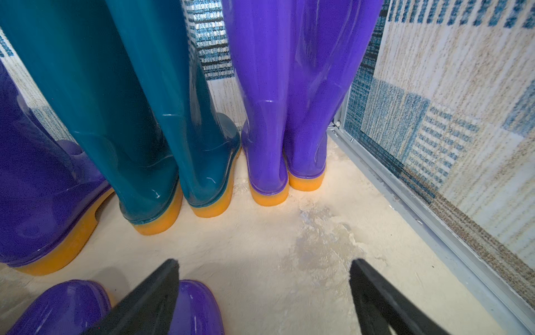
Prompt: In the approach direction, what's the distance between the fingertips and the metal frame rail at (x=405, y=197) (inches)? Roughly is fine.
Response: 7 in

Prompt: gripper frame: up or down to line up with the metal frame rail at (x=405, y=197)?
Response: down

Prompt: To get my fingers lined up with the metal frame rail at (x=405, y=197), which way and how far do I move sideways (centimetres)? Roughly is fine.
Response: right: 22 cm

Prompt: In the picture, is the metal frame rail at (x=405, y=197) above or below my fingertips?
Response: above

